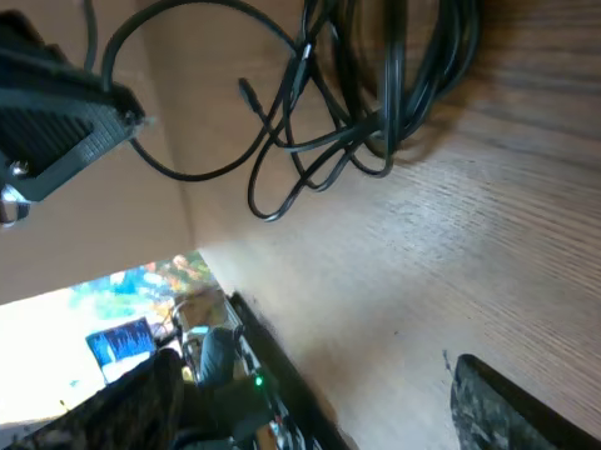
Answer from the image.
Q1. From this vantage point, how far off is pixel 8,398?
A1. 267.2 centimetres.

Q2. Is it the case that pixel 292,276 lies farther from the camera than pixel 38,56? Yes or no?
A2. Yes.

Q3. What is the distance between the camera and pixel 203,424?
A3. 43.7 centimetres.

